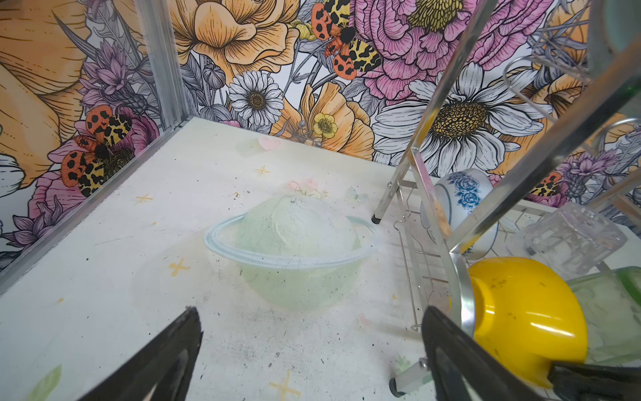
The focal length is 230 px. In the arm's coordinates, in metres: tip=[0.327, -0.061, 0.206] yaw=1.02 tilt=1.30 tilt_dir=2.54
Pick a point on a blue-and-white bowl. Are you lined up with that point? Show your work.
Blue-and-white bowl: pixel (461, 188)
Where the gripper would land if lowered vertically: below the picture
Gap right in the picture ≈ 0.204 m
Gap up in the picture ≈ 0.177 m
Picture right, in the arm's axes = (cos(yaw), sin(yaw)) = (cos(1.02), sin(1.02)) = (0.523, 0.852)
Picture up, in the arm's axes = (-sin(yaw), cos(yaw)) = (-0.852, 0.523)
Move = gap right * picture right + gap up * picture up = 0.204 * (0.523, 0.852) + 0.177 * (-0.852, 0.523) = (-0.044, 0.266) m
Goal = tip + move = (0.327, -0.061) + (-0.044, 0.266) = (0.283, 0.205) m
Length of the move = sqrt((-0.044)^2 + 0.266^2) = 0.270 m
Lined up (within 0.02 m)? 0.270 >= 0.02, so no
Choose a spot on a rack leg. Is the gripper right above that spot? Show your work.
Rack leg: pixel (417, 376)
Where the gripper would land if lowered vertically: below the picture
Gap right in the picture ≈ 0.132 m
Gap up in the picture ≈ 0.013 m
Picture right, in the arm's axes = (cos(yaw), sin(yaw)) = (cos(1.02), sin(1.02)) = (0.523, 0.852)
Picture up, in the arm's axes = (-sin(yaw), cos(yaw)) = (-0.852, 0.523)
Move = gap right * picture right + gap up * picture up = 0.132 * (0.523, 0.852) + 0.013 * (-0.852, 0.523) = (0.058, 0.119) m
Goal = tip + move = (0.327, -0.061) + (0.058, 0.119) = (0.385, 0.058) m
Length of the move = sqrt(0.058^2 + 0.119^2) = 0.132 m
Lined up (within 0.02 m)? 0.132 >= 0.02, so no
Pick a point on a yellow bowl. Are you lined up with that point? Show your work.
Yellow bowl: pixel (530, 330)
Where the gripper would land if lowered vertically: below the picture
Gap right in the picture ≈ 0.198 m
Gap up in the picture ≈ 0.029 m
Picture right, in the arm's axes = (cos(yaw), sin(yaw)) = (cos(1.02), sin(1.02)) = (0.523, 0.852)
Picture up, in the arm's axes = (-sin(yaw), cos(yaw)) = (-0.852, 0.523)
Move = gap right * picture right + gap up * picture up = 0.198 * (0.523, 0.852) + 0.029 * (-0.852, 0.523) = (0.079, 0.184) m
Goal = tip + move = (0.327, -0.061) + (0.079, 0.184) = (0.406, 0.123) m
Length of the move = sqrt(0.079^2 + 0.184^2) = 0.200 m
Lined up (within 0.02 m)? 0.200 >= 0.02, so no
